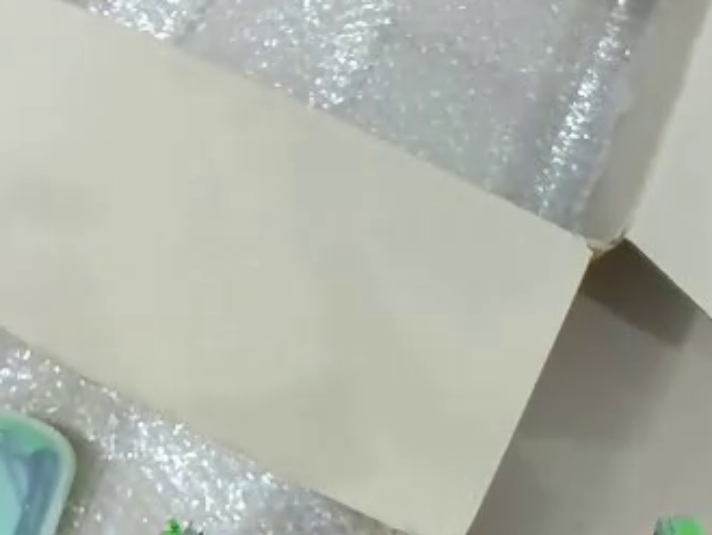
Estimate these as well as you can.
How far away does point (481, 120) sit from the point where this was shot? 40.2 centimetres
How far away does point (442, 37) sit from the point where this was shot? 41.1 centimetres
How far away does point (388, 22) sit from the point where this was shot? 41.1 centimetres
